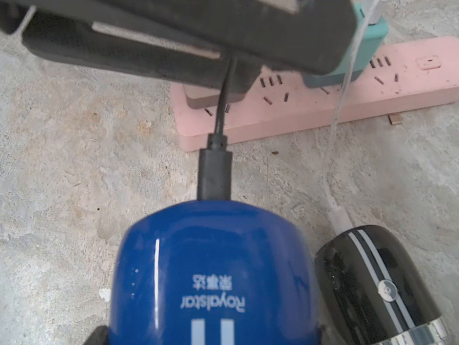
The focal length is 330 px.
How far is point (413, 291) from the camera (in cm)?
17.9
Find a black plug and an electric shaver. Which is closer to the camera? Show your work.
Black plug: at (216, 172), depth ≈ 9.6 cm
Electric shaver: at (212, 325), depth ≈ 7.4 cm
Depths: 7.4 < 9.6
Answer: electric shaver
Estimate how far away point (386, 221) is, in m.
0.226
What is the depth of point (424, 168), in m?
0.243
